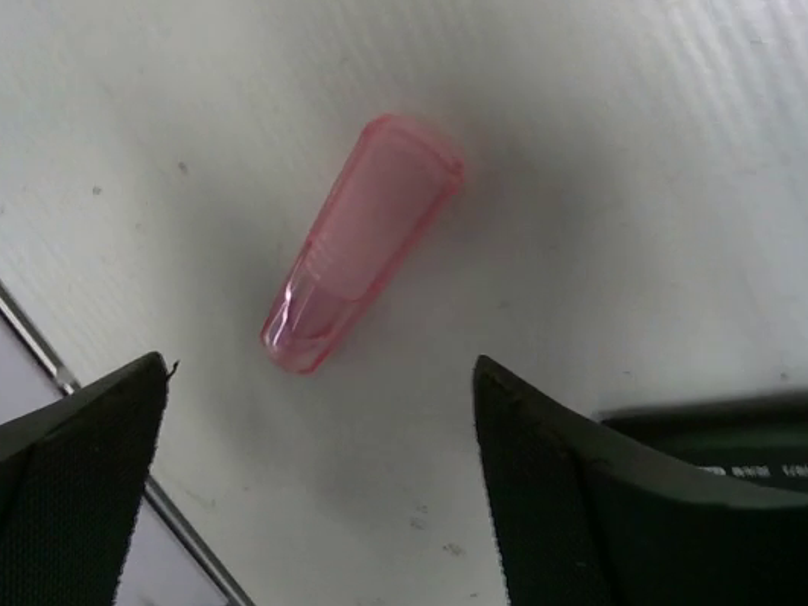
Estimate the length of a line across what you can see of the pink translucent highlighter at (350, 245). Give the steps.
Physical size ≈ 2.5 cm
Edge pixels: (314, 225), (394, 271)
Size in pixels = √((394 - 314)² + (271 - 225)²) = 92 px
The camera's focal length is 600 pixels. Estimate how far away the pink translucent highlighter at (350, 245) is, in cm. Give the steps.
Distance from the camera = focal length × physical size / size in pixels = 600 × 2.5 / 92 = 16.3 cm
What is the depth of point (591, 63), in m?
0.131
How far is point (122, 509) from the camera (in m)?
0.123
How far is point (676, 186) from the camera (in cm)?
13.6
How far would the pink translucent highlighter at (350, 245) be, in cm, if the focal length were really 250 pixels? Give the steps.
Distance from the camera = focal length × physical size / size in pixels = 250 × 2.5 / 92 = 6.8 cm
